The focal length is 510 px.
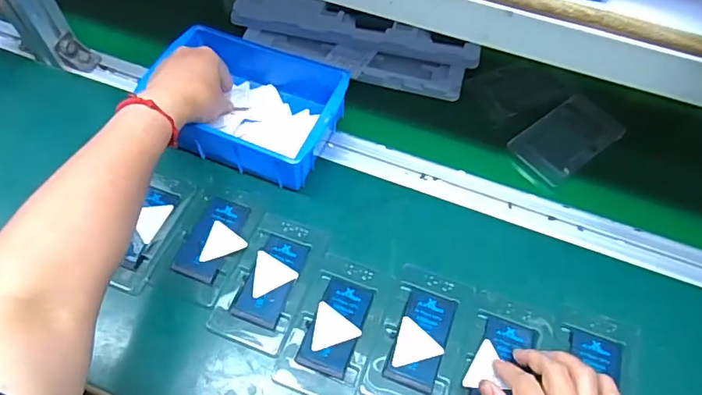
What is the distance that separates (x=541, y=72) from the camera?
2.036 feet

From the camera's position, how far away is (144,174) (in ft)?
1.371

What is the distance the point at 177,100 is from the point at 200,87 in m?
0.036

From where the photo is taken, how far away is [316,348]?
1.478 feet

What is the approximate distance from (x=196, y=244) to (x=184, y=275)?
32mm

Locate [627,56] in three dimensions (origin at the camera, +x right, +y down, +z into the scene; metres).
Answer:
(0.221, -0.113, 0.409)

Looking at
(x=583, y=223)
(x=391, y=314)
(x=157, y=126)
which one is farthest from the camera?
(x=583, y=223)

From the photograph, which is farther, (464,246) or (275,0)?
(275,0)

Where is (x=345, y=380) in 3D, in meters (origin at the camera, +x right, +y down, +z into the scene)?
(-0.004, 0.159, 0.444)

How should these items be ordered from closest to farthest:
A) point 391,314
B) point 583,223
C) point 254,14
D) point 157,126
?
1. point 157,126
2. point 391,314
3. point 583,223
4. point 254,14

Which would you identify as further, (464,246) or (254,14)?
(254,14)

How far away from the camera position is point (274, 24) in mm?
646

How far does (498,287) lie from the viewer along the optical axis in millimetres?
486

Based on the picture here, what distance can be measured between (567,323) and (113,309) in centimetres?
41.9

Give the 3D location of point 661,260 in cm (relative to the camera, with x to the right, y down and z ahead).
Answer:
(31.0, 6.3, 50.9)

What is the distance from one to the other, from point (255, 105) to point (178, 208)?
0.149 m

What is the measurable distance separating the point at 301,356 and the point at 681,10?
1.372 feet

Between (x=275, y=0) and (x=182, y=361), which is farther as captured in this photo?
(x=275, y=0)

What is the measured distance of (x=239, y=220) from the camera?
1.706 feet

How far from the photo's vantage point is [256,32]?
0.650 meters

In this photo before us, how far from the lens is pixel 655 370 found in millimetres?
460

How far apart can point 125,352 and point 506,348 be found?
0.342 metres

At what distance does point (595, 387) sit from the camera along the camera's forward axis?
392 mm
